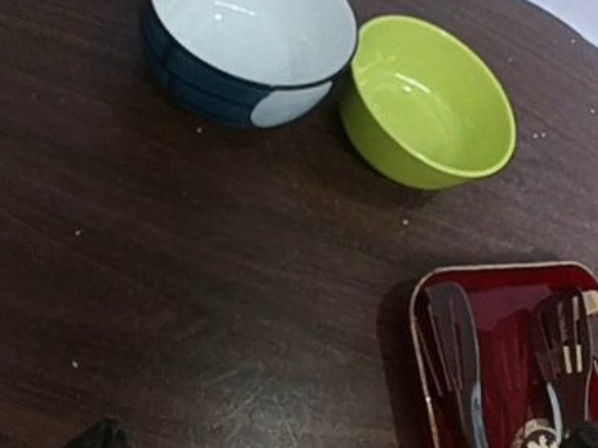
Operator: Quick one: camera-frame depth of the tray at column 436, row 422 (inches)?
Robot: 9.5 inches
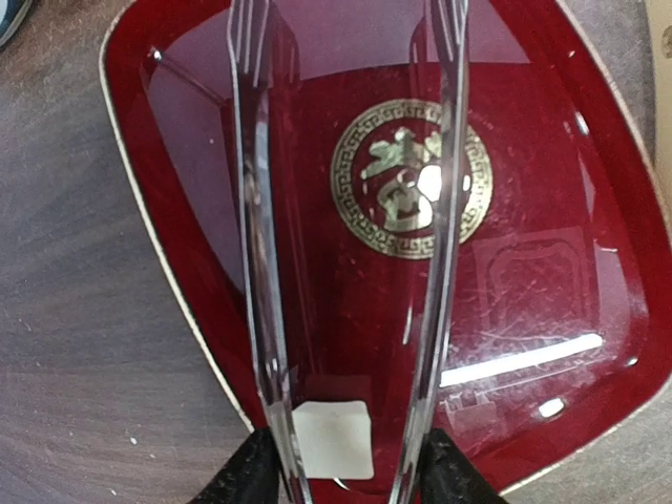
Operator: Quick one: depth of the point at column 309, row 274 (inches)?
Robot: 4.7 inches
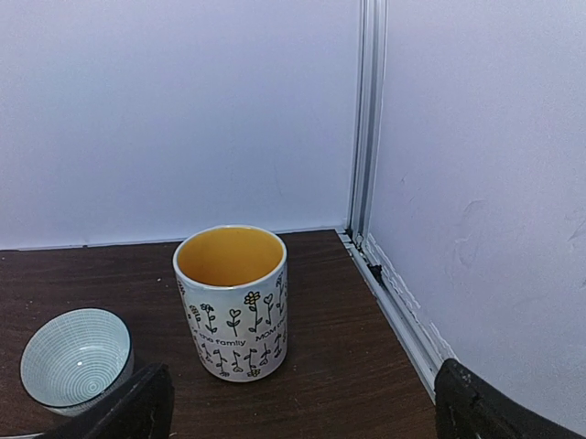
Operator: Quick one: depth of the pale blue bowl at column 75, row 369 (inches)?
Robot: 8.6 inches
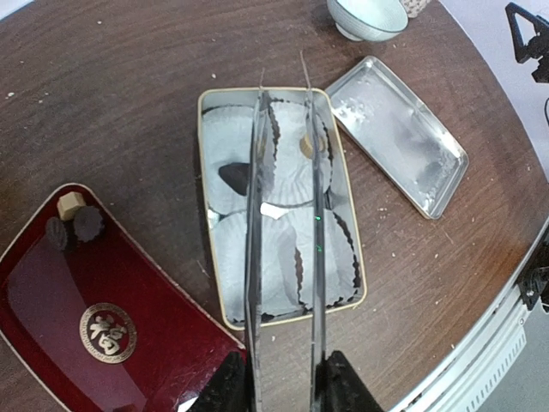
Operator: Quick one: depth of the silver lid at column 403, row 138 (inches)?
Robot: 12.5 inches
